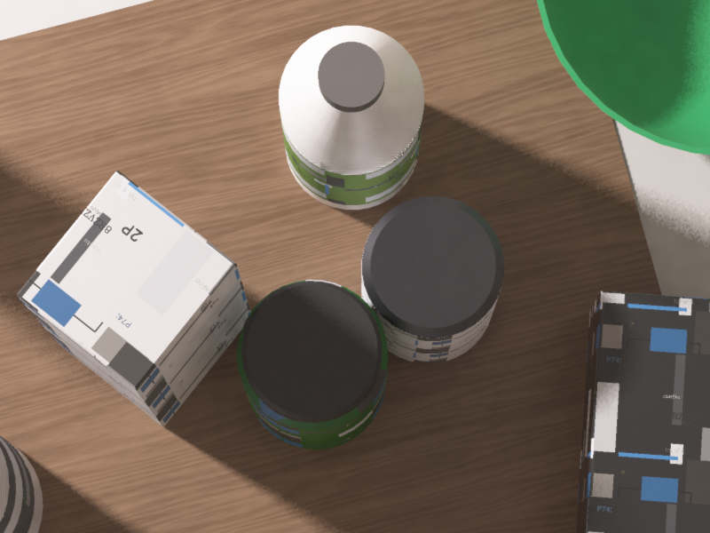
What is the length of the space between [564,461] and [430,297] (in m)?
0.15

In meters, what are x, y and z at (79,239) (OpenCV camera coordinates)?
(-0.121, -0.012, 1.363)

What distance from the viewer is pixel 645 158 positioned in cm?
156.7

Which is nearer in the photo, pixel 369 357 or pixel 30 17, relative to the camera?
pixel 369 357

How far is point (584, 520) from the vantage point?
148.3 cm

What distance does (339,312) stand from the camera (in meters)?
1.41

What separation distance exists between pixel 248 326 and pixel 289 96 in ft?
0.36

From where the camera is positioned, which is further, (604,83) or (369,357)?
(604,83)

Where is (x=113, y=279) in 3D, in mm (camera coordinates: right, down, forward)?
(-106, 6, 1360)

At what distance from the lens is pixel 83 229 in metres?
1.36

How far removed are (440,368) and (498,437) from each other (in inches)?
1.76

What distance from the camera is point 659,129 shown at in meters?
1.53

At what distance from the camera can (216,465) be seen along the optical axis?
1.54 meters

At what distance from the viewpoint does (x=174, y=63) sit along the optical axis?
5.159 ft

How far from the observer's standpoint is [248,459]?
1.54 meters

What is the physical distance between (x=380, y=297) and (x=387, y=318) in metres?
0.01

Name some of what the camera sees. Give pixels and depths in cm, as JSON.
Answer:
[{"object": "box", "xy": [138, 298], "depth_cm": 135.9}, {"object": "can", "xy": [432, 277], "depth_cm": 143.4}]
